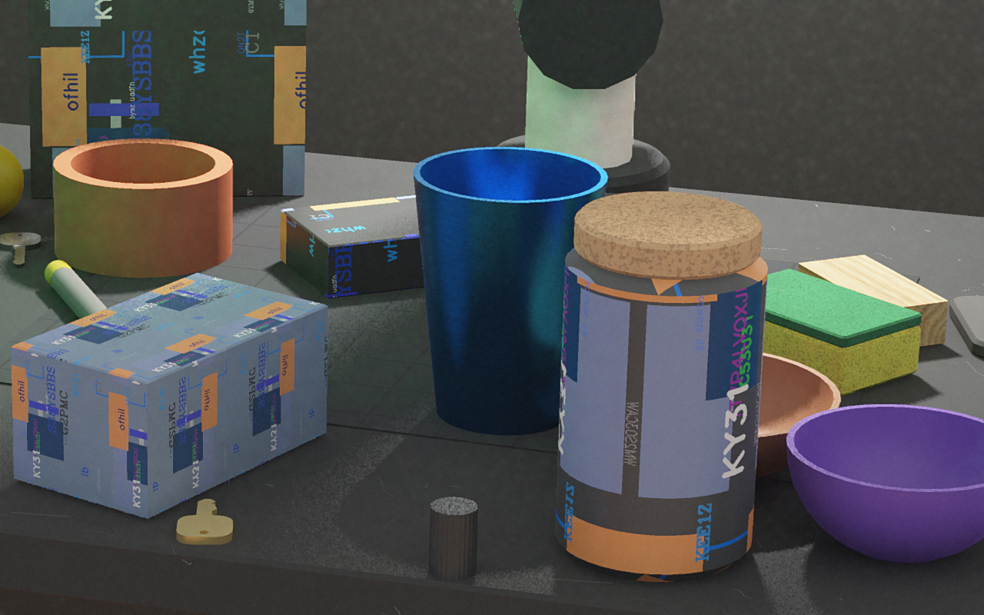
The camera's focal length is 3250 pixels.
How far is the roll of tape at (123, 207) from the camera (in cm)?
168.9
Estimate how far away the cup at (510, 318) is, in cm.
154.0
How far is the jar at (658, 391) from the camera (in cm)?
133.8
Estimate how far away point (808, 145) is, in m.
2.104
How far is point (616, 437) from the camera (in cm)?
130.8
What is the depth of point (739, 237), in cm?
129.4
